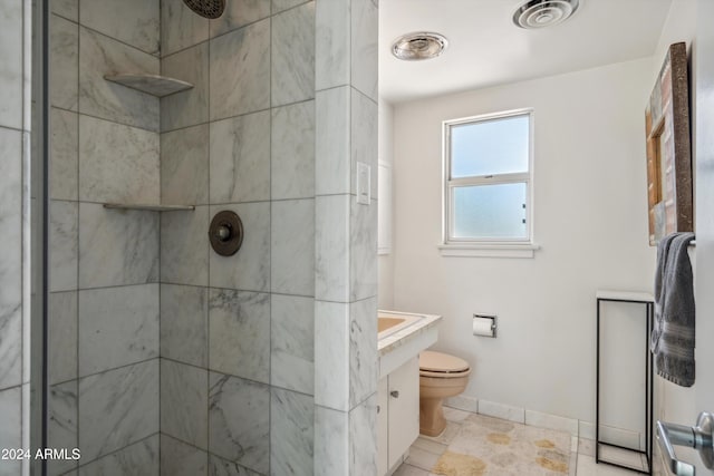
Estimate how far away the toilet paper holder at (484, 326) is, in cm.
278.1
